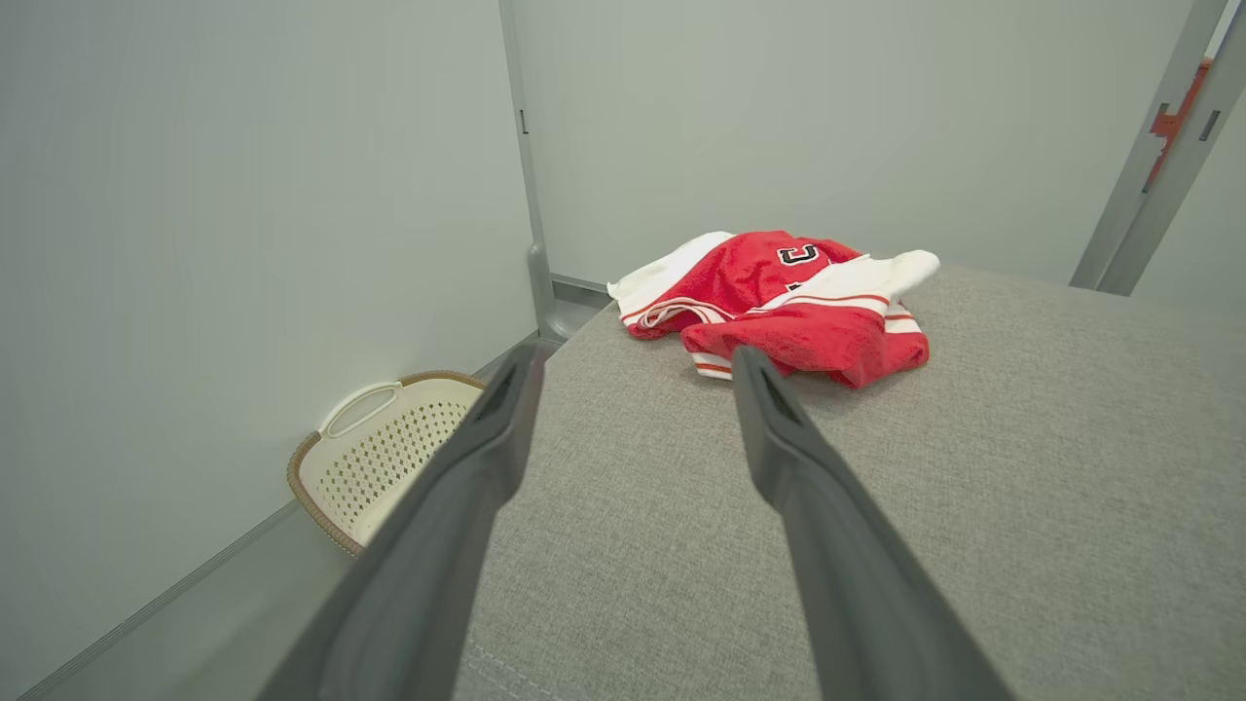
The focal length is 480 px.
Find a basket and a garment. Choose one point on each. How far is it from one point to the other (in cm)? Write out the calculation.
Basket: at (356, 463), depth ≈ 63.2 cm
Garment: at (841, 314), depth ≈ 27.5 cm
Gap in the image plane ≈ 51.9 cm
Depth gap = 63.2 - 27.5 = 35.7 cm
Straight-line distance = √(gap in the image plane² + depth gap²) = √(51.9² + 35.7²) = 63.0 cm
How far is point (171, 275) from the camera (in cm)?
42.2
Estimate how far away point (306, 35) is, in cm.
45.5
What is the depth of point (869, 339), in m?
0.270
